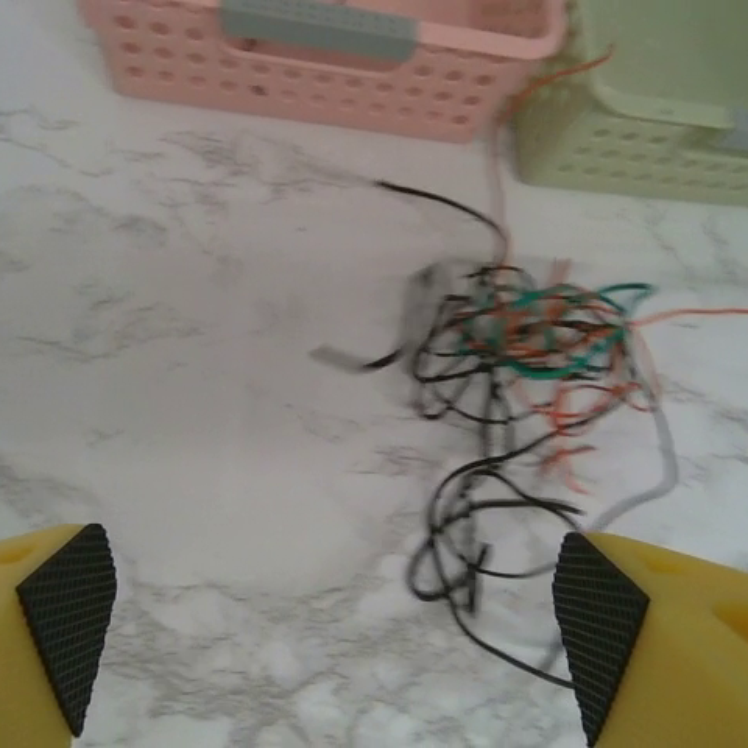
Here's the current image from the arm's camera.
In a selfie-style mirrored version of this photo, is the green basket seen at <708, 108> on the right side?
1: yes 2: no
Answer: 2: no
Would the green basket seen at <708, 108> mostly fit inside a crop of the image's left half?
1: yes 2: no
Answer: 2: no
